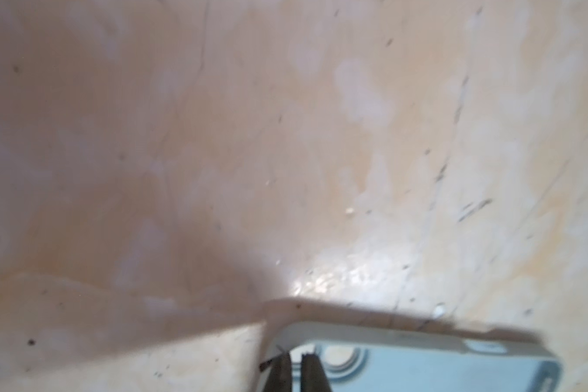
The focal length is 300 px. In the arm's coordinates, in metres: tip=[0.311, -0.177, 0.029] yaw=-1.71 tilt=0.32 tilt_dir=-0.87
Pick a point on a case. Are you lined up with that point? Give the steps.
Case: pixel (437, 391)
Spot straight below the gripper: (281, 334)
Error right in the picture: about 0.073 m
Error up in the picture: about -0.040 m
Picture right, in the arm's axes = (cos(yaw), sin(yaw)) = (cos(-1.71), sin(-1.71)) = (-0.139, -0.990)
Picture up, in the arm's axes = (-sin(yaw), cos(yaw)) = (0.990, -0.139)
Move = error right * picture right + error up * picture up = 0.073 * (-0.139, -0.990) + (-0.040) * (0.990, -0.139) = (-0.050, -0.067) m
Goal = tip + move = (0.311, -0.177) + (-0.050, -0.067) = (0.261, -0.244) m
Length of the move = sqrt((-0.050)^2 + (-0.067)^2) = 0.084 m
Lined up (within 0.02 m)? 0.084 >= 0.02, so no
